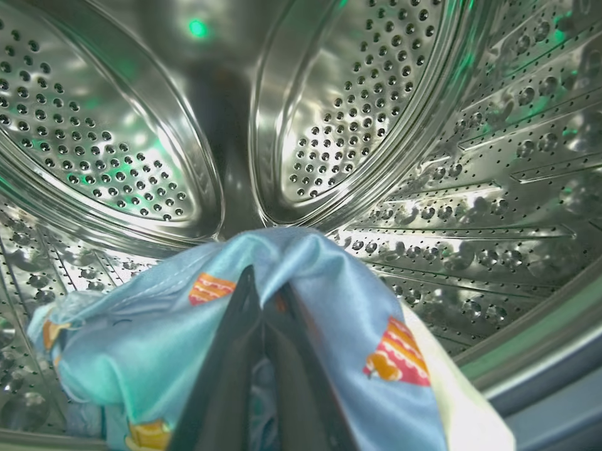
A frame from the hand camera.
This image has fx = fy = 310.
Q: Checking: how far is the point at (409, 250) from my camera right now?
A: 31.1 cm
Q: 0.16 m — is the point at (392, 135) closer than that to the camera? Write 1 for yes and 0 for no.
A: 0
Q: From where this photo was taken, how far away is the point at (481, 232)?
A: 26.6 cm
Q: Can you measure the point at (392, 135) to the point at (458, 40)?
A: 10.7 cm
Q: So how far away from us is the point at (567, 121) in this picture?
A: 22.8 cm
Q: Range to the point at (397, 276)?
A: 30.4 cm
